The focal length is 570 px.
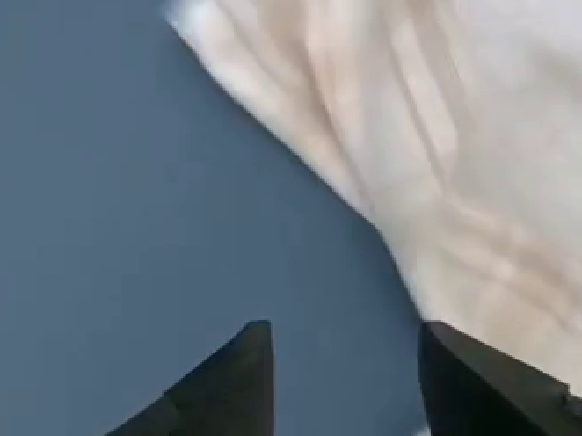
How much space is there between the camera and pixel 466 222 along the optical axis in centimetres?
25.0

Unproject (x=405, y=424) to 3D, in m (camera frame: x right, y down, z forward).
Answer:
(0.048, 0.087, 0.233)

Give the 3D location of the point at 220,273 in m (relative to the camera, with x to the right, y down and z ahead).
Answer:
(-0.028, 0.023, 0.230)

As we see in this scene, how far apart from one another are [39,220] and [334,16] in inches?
5.93

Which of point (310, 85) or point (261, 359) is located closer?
point (261, 359)

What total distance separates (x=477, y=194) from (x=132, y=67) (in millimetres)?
156

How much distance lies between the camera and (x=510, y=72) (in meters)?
0.26

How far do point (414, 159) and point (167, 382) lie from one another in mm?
139

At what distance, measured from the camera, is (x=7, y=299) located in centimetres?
21.5

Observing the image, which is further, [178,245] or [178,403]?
[178,245]

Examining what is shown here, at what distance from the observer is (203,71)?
0.793ft

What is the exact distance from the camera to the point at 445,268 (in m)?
0.25

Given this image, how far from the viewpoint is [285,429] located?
0.22 m

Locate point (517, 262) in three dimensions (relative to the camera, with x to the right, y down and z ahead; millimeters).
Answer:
(101, 20, 252)

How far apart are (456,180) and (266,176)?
0.08m

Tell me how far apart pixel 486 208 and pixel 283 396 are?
12.1 cm

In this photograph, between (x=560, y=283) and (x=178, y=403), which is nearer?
(x=178, y=403)

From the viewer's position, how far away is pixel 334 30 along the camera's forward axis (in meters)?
0.25

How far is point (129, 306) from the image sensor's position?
0.728 feet

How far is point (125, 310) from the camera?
0.22 m

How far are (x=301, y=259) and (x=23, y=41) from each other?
0.14m
